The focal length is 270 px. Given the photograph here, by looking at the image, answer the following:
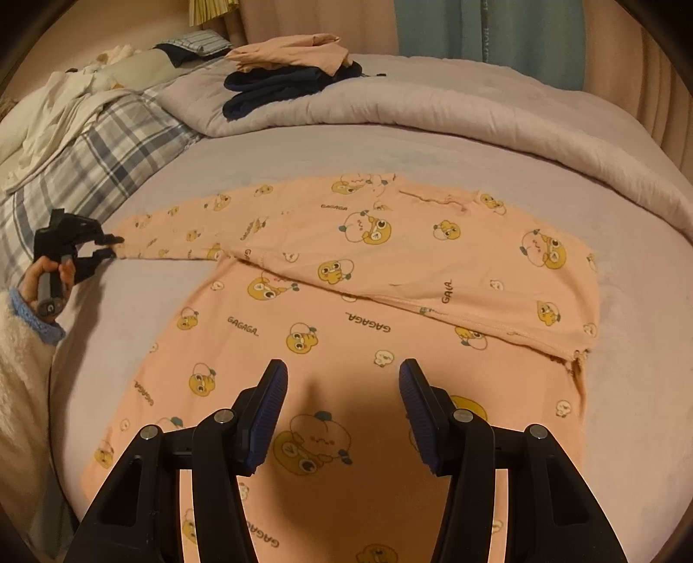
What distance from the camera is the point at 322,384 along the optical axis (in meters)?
0.166

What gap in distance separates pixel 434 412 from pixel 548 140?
45.6cm

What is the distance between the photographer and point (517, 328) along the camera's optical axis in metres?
0.159

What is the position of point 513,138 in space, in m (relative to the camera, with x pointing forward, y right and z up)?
(0.309, 0.268, 0.258)

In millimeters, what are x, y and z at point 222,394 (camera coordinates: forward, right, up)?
(169, -87, -67)

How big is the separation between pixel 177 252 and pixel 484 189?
1.251 ft

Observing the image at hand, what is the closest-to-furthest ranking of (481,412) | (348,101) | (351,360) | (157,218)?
(481,412)
(351,360)
(157,218)
(348,101)

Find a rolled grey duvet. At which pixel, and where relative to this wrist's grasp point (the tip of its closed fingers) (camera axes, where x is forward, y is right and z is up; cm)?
(433, 108), offset (22.1, 14.6, 35.7)

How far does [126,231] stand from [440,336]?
522mm

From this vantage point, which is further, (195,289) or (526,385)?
(195,289)

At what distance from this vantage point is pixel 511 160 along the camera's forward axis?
12.35 inches

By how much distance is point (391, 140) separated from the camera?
0.379m

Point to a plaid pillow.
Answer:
[108,151]

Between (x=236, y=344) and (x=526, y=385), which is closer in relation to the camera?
(x=526, y=385)

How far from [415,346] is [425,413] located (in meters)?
0.094

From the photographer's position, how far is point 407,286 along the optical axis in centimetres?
19.1

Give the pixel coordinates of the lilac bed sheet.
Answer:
(640, 303)

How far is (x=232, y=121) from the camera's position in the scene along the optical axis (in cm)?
51.6

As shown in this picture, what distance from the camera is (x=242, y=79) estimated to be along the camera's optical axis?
0.427 meters

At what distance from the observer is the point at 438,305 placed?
0.602 feet
